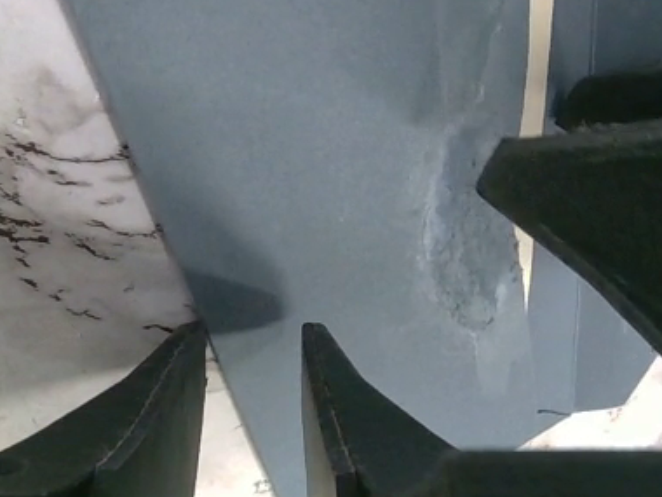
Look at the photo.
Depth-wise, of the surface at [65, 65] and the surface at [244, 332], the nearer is the surface at [65, 65].
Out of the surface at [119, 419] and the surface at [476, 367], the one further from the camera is the surface at [476, 367].
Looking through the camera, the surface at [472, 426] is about 8.8 inches away.
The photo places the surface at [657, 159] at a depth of 4.5 inches.
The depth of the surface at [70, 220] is 4.8 inches.
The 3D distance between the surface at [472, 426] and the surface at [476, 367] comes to 1.1 inches.
